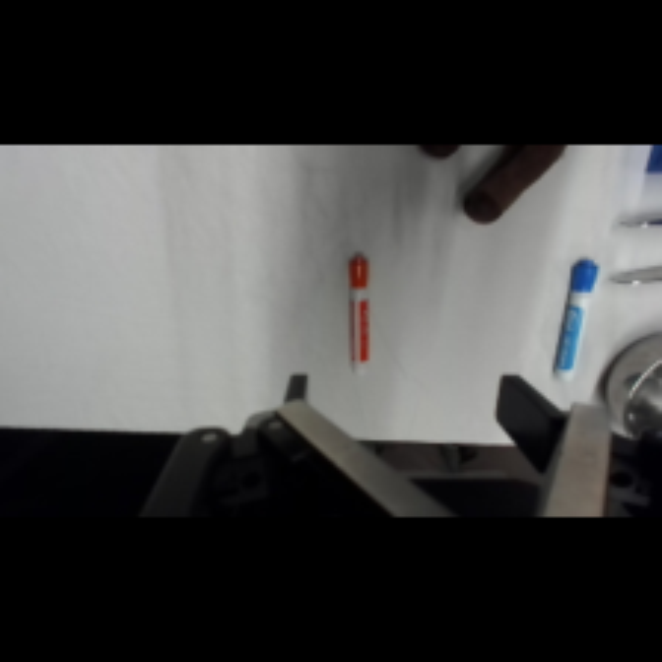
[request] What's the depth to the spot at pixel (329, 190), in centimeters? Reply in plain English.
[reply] Measured from the camera, the spot at pixel (329, 190) is 32.7 cm away.
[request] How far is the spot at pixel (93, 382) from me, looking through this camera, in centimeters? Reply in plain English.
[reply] Measured from the camera, the spot at pixel (93, 382) is 40.4 cm away.
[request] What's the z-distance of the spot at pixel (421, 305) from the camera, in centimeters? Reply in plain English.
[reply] The spot at pixel (421, 305) sits 36.4 cm from the camera.
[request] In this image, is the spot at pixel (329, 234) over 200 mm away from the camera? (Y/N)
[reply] Y.
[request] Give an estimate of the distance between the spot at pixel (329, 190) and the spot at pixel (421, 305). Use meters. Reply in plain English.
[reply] distance from the spot at pixel (329, 190) to the spot at pixel (421, 305) is roughly 0.143 m
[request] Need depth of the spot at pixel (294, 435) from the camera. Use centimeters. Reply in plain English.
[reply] From the viewpoint of this photo, the spot at pixel (294, 435) is 10.1 cm away.
